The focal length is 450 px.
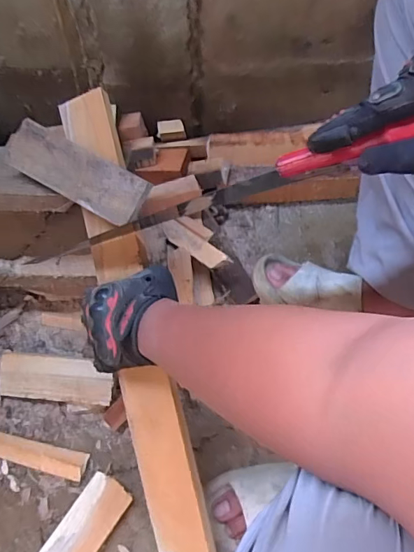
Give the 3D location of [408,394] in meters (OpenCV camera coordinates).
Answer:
(0.075, 0.044, 0.167)

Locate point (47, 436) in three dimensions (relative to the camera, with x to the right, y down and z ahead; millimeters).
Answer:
(-225, 226, 647)

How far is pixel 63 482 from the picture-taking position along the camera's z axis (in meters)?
0.620

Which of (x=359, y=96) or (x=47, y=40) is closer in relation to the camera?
(x=47, y=40)

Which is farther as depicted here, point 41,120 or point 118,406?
point 41,120

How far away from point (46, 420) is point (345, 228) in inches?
22.21

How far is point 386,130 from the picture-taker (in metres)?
0.334

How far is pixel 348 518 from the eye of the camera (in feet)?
0.599

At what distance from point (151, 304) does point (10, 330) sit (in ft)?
1.257

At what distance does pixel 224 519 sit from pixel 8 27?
0.722 metres

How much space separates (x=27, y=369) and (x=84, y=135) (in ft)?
1.117

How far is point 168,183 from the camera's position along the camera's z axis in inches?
27.97

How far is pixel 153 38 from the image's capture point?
2.076 ft

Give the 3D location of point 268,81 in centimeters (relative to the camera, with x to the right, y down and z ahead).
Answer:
(9.7, -30.4, 69.4)

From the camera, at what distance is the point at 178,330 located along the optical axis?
35.2 cm

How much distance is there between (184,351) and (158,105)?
546 millimetres

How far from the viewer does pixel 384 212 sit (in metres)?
0.601

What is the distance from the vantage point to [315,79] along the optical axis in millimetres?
694

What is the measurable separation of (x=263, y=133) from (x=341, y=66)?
0.500ft

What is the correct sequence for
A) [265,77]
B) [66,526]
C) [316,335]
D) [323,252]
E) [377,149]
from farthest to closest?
1. [323,252]
2. [265,77]
3. [66,526]
4. [377,149]
5. [316,335]

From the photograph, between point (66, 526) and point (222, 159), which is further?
point (222, 159)

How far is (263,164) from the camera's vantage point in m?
0.740

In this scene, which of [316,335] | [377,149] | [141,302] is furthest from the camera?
[141,302]
